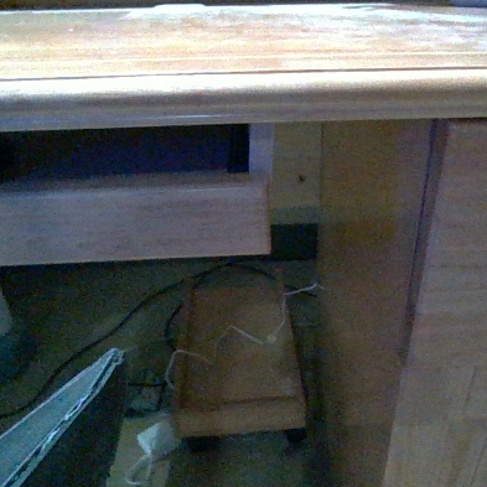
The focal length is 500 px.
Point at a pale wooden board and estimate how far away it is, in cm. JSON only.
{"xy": [164, 216], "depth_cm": 28.7}
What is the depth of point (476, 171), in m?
0.304
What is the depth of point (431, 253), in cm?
33.9
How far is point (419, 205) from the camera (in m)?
0.340
